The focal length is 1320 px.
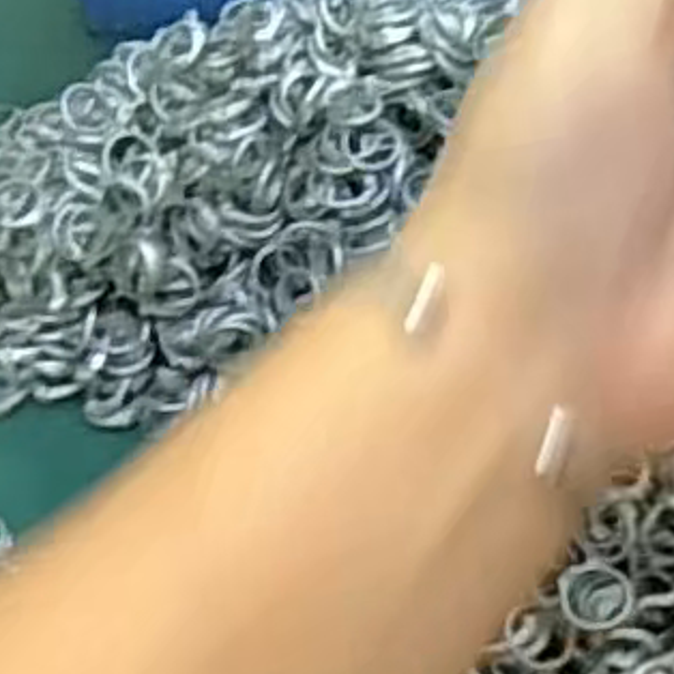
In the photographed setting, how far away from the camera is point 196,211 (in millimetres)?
449

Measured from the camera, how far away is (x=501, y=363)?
0.688ft

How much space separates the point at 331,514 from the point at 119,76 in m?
0.316

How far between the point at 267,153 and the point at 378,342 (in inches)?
9.56

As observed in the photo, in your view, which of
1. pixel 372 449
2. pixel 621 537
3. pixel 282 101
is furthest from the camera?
pixel 282 101

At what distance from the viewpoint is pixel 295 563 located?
0.644 feet

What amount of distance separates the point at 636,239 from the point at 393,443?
0.056 meters

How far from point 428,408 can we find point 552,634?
7.98 inches

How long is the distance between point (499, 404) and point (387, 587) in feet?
0.110

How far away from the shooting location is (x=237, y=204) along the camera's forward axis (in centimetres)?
44.5

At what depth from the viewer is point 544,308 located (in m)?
0.211

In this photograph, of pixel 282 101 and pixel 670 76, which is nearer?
pixel 670 76

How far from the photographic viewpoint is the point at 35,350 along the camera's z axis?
1.536ft

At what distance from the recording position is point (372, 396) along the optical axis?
20.6 cm

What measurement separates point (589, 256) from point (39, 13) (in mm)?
478

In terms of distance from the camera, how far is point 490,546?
0.212 meters

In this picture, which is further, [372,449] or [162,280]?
[162,280]

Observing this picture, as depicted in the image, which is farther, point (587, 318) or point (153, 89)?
point (153, 89)

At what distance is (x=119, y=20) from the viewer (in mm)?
607

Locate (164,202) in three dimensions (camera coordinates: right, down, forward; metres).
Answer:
(-0.059, -0.046, 0.451)

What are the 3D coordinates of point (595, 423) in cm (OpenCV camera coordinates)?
(4.2, 1.4, 21.7)

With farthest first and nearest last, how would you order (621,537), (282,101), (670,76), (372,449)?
(282,101) → (621,537) → (670,76) → (372,449)

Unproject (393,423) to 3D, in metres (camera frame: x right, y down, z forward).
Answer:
(0.009, 0.013, 0.205)
